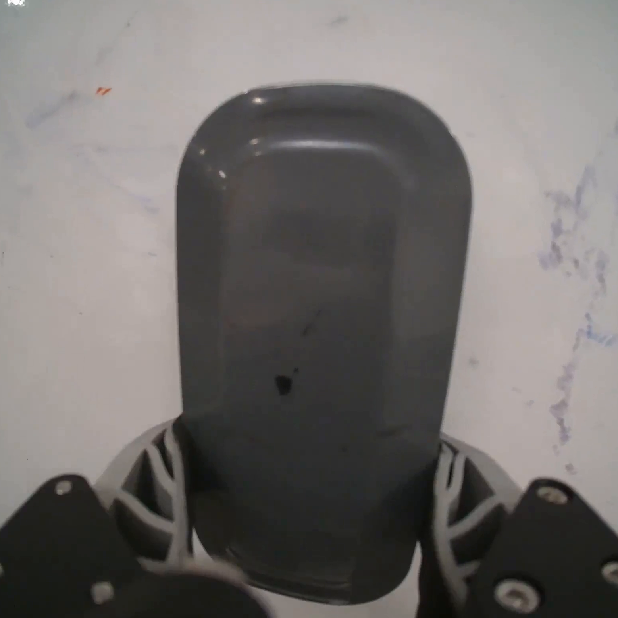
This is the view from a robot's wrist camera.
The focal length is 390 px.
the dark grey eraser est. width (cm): 5.9
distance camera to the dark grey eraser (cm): 7.6
